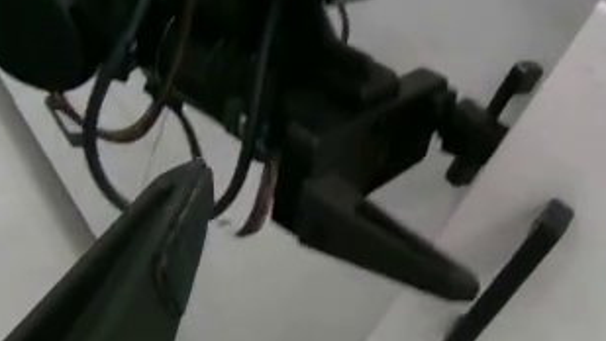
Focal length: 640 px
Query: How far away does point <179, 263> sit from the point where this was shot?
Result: It's 11.0cm away.
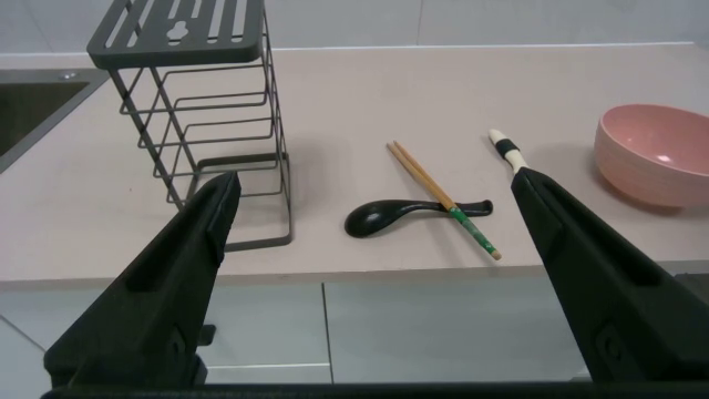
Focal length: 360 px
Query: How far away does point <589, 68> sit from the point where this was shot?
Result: It's 71.9cm away.
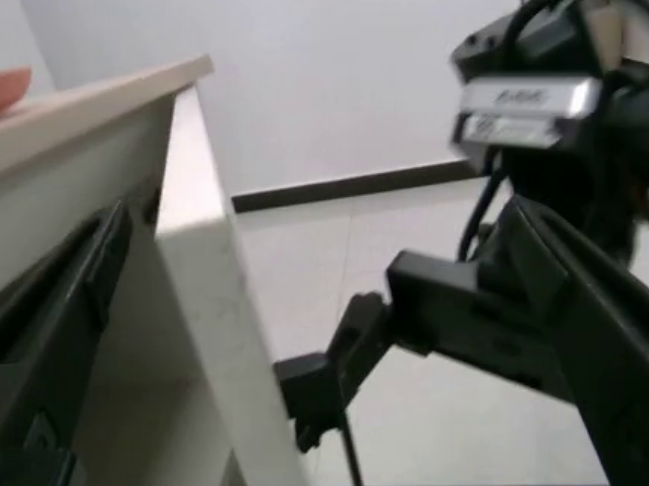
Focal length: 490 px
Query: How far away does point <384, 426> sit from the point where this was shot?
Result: It's 94.5cm away.
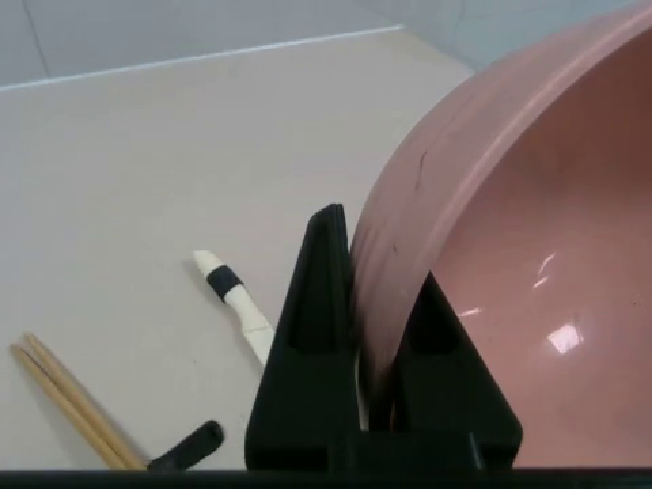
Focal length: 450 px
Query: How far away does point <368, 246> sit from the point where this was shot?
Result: It's 8.9cm away.
